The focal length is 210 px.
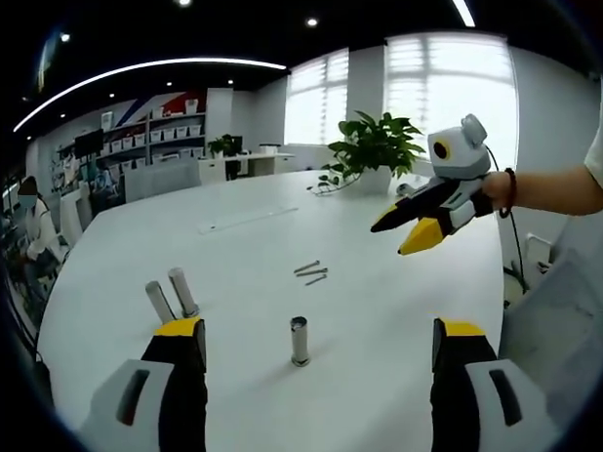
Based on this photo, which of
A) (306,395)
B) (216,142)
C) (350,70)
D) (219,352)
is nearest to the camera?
(306,395)

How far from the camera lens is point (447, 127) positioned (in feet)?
5.574

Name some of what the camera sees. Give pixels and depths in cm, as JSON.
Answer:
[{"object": "lone pin", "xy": [300, 341], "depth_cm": 15.6}]

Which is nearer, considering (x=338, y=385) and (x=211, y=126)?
(x=338, y=385)

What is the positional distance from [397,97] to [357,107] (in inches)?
25.16

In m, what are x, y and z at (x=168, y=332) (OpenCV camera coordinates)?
(-0.065, 0.050, 0.074)

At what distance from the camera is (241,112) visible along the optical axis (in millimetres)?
4799

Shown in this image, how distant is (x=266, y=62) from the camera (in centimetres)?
312.1

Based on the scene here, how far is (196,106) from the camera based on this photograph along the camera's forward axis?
4008 millimetres

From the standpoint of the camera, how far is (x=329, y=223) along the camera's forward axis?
51.8cm

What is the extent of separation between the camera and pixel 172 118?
148.22 inches

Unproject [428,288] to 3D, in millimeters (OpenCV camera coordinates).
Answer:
(202, 99, 273)

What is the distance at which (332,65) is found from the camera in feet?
9.119

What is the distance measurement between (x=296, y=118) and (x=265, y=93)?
157.1 cm

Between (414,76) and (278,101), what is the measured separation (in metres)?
3.160

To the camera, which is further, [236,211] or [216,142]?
[216,142]

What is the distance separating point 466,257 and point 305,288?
0.374m

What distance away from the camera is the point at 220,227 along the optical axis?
47.9cm
